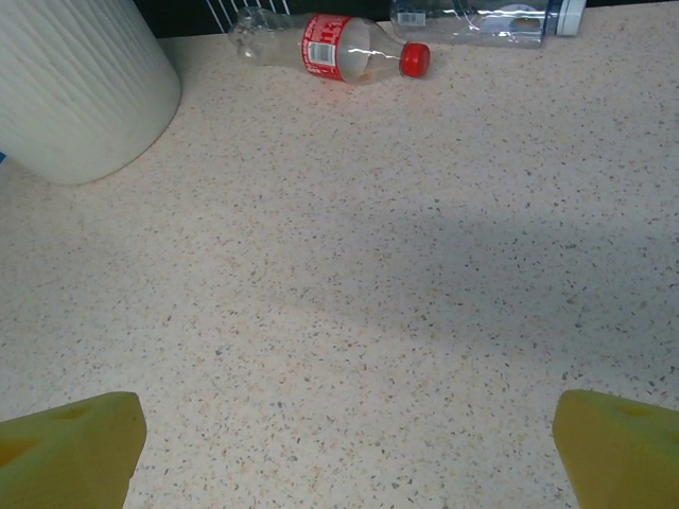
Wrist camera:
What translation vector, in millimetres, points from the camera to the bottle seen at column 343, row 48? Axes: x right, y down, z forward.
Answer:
(2, -208, 408)
